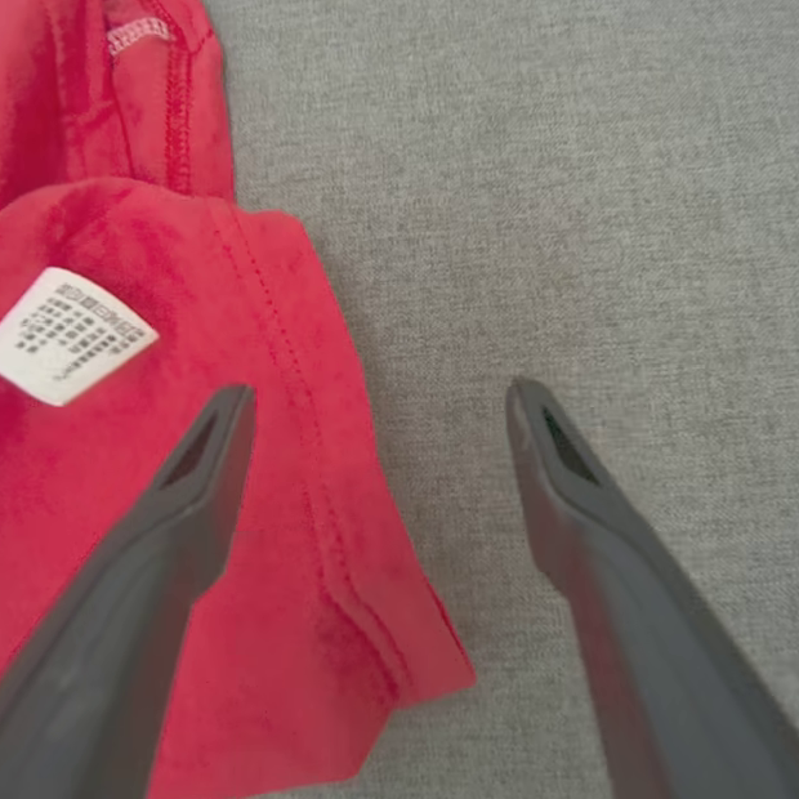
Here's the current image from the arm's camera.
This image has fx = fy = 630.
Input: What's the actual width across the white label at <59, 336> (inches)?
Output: 0.9 in.
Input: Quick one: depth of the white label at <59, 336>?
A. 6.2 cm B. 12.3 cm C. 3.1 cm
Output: B.
